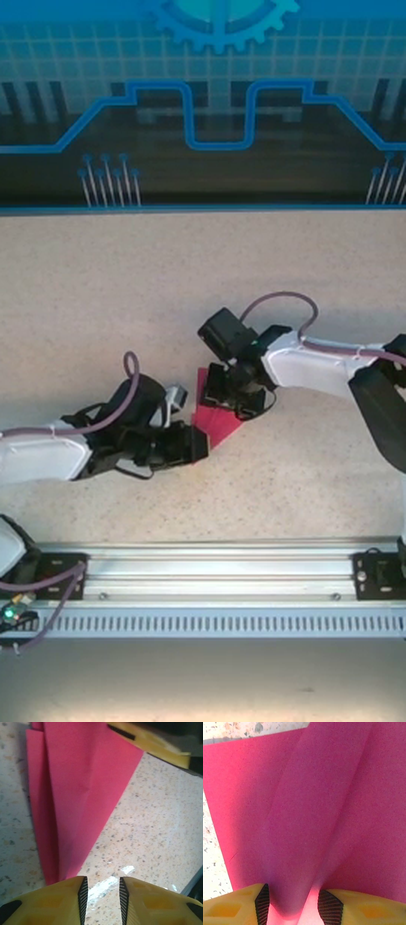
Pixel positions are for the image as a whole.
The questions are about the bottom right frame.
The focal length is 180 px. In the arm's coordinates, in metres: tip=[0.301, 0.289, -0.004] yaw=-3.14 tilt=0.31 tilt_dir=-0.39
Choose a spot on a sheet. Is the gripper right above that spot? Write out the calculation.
Sheet: at (309, 806)
Spot straight below the gripper: (298, 892)
Gap right in the image ~ 0.005 m
Gap up in the image ~ 0.046 m
Image right, in the arm's axes = (cos(yaw), sin(yaw)) = (cos(-3.14), sin(-3.14)) = (-1.000, -0.002)
Image up, in the arm's axes = (-sin(yaw), cos(yaw)) = (0.002, -1.000)
Move = gap right * image right + gap up * image up = 0.005 * (-1.000, -0.002) + 0.046 * (0.002, -1.000) = (-0.005, -0.046) m
Goal = tip + move = (0.301, 0.289) + (-0.005, -0.046) = (0.296, 0.243) m
Distance to move = sqrt((-0.005)**2 + (-0.046)**2) = 0.046 m
Lined up (within 0.02 m)? 0.046 >= 0.02, so no
